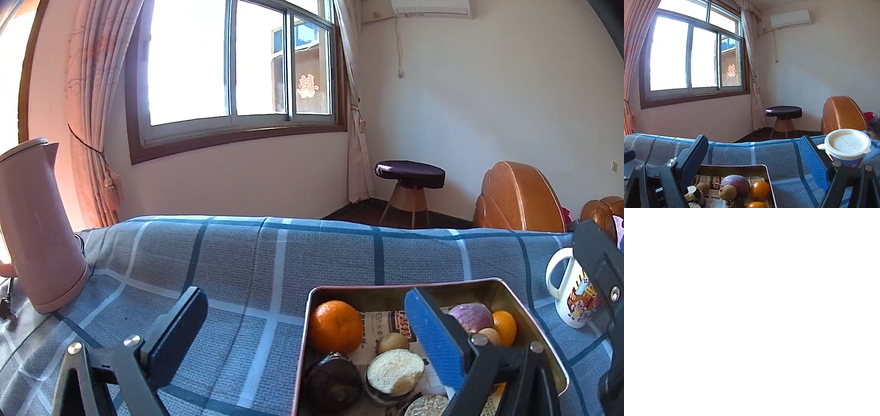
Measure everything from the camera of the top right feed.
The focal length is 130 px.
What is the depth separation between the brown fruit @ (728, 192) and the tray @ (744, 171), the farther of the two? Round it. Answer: About 9 cm.
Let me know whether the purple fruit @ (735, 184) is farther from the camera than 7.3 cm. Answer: Yes.
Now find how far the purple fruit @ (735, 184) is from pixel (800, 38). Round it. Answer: About 250 cm.
